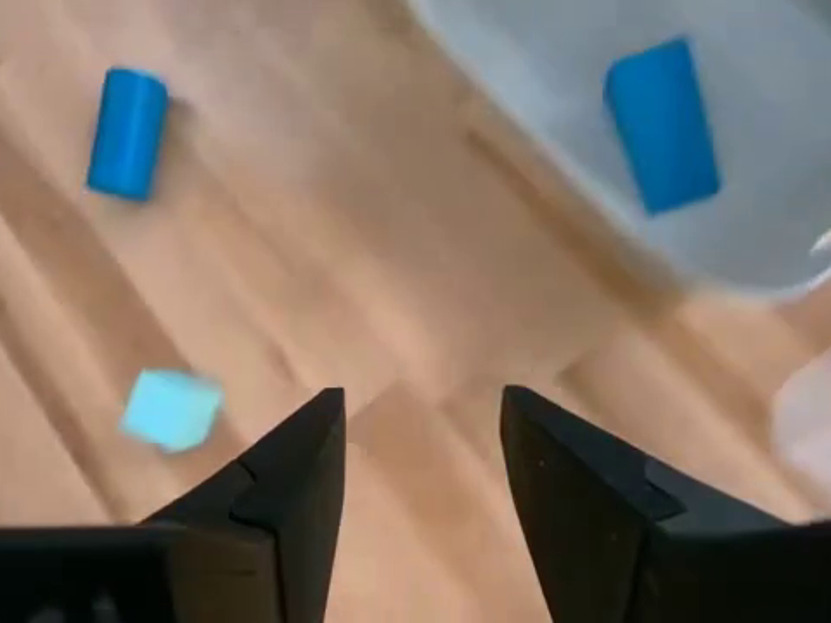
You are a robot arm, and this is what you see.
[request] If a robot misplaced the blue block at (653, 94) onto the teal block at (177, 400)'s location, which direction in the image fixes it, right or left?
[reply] right
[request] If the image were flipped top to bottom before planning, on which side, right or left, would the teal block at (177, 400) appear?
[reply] left
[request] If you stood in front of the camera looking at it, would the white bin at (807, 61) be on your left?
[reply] yes
